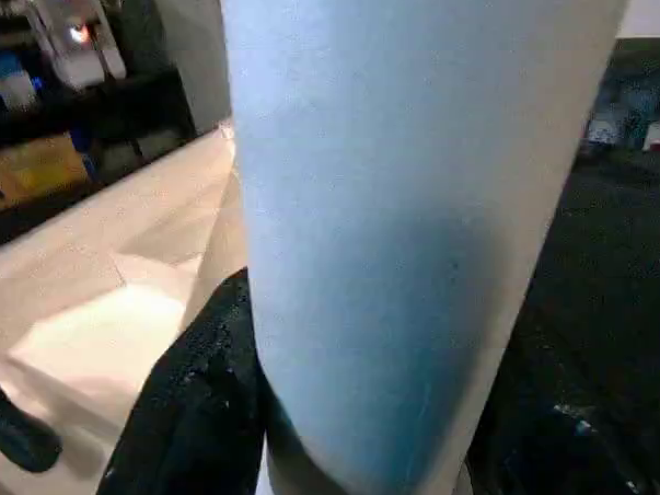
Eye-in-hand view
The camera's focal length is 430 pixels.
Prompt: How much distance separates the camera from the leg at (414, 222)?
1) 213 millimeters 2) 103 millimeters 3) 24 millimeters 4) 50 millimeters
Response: 4) 50 millimeters

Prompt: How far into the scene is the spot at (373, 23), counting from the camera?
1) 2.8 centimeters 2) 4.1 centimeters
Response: 2) 4.1 centimeters

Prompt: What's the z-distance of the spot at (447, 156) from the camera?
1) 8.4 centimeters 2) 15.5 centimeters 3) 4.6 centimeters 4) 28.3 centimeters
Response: 3) 4.6 centimeters

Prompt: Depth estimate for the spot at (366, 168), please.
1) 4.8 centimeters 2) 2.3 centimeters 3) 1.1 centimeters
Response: 1) 4.8 centimeters

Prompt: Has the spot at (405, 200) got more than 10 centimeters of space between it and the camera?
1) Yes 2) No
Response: 2) No

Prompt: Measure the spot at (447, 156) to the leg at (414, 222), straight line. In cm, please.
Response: 0.8 centimeters

